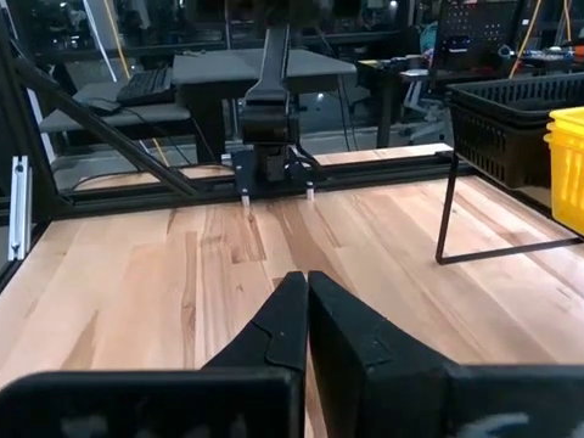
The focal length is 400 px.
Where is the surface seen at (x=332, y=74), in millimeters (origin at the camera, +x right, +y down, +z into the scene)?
(102, -361, 998)

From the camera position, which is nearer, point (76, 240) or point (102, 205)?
point (76, 240)

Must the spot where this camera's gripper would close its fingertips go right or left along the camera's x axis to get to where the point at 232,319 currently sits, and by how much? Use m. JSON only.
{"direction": "left", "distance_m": 0.066}

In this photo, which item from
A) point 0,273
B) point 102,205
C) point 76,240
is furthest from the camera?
point 102,205

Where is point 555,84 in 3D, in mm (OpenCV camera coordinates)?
(238, -122, 366)

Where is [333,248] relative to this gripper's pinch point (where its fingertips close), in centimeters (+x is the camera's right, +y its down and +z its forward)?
(4.7, 1.9, 40.1)

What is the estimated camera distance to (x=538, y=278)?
0.449 m

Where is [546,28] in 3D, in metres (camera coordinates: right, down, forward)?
(1.962, -1.468, 3.113)

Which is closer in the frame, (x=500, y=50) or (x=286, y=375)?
(x=286, y=375)

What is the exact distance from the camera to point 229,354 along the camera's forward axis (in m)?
0.062

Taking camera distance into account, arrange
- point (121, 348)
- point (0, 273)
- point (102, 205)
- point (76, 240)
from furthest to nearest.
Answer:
point (102, 205), point (76, 240), point (0, 273), point (121, 348)

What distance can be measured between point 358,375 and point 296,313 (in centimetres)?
1.9

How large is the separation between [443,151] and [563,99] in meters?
0.390

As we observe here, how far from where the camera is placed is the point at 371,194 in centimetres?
65.3

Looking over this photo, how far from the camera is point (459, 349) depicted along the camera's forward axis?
1.177ft

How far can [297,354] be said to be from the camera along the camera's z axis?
0.205 ft

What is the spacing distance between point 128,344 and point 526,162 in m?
0.373

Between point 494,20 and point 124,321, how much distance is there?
2598 millimetres

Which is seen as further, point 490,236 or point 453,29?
point 453,29

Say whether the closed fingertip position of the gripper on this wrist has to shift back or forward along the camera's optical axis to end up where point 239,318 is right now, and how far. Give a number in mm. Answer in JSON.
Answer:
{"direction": "forward", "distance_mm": 289}

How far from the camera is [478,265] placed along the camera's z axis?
0.472 meters

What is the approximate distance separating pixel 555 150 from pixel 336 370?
25.3 cm

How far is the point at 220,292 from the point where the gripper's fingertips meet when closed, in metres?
0.342

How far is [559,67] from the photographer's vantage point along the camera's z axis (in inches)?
105.38

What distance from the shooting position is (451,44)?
7.400 feet

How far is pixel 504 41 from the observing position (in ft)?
7.663

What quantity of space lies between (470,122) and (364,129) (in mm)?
2941
